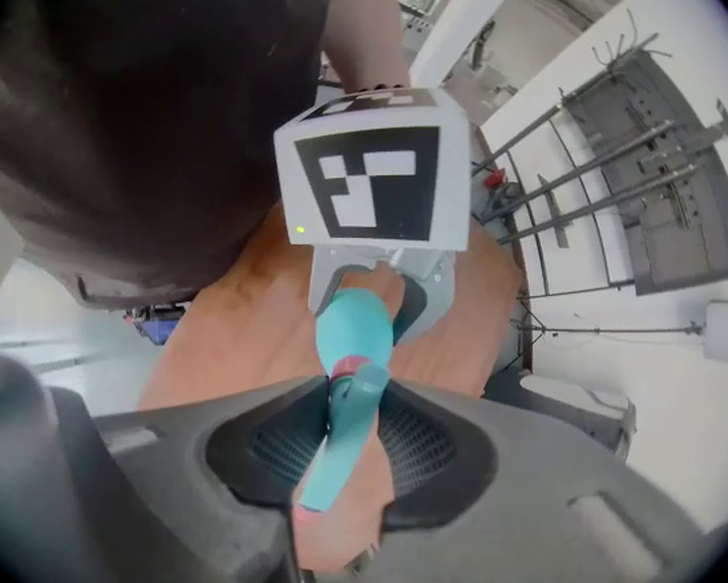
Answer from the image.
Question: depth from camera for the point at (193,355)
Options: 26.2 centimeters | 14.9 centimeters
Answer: 26.2 centimeters

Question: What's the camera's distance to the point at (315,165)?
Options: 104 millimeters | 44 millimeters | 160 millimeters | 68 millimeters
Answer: 68 millimeters

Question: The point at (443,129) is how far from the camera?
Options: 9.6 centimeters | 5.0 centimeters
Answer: 5.0 centimeters

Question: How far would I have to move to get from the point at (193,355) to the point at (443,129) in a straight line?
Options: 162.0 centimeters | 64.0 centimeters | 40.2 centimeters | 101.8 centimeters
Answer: 40.2 centimeters

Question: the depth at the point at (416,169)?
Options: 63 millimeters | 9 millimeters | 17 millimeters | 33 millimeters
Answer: 63 millimeters

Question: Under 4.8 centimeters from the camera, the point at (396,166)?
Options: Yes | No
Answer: No

